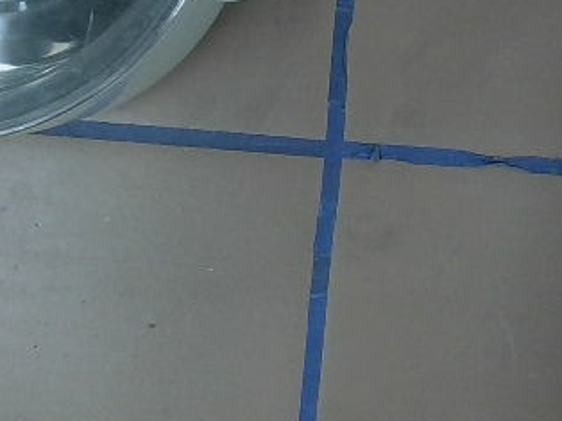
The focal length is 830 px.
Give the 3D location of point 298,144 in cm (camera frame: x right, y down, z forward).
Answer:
(0.9, -3.7, 45.9)

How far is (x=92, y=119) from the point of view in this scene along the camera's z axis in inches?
17.97

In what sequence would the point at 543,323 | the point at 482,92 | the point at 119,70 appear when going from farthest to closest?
the point at 543,323, the point at 482,92, the point at 119,70

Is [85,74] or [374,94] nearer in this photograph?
[85,74]

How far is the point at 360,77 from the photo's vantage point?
45.1 cm

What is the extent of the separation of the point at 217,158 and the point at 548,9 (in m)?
0.200

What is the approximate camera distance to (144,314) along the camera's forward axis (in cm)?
48.1

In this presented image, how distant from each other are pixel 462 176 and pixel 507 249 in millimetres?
50

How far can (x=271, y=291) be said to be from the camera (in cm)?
47.7

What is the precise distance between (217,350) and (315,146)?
13.1 cm

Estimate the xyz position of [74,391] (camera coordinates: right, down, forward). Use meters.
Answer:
(-0.119, 0.103, 0.491)

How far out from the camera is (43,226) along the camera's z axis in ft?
1.541

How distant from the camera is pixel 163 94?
1.486 ft

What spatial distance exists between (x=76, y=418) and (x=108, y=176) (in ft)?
0.472

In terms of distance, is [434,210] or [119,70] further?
[434,210]

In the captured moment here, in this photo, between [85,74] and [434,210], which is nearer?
[85,74]

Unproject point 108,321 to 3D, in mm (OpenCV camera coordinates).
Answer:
(-98, 63, 482)

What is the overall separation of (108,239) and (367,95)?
6.53 inches

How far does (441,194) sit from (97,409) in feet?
0.765

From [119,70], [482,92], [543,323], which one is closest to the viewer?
[119,70]

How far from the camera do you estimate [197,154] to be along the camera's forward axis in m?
0.460

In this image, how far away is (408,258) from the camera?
1.551 feet

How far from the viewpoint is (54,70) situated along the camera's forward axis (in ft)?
1.075
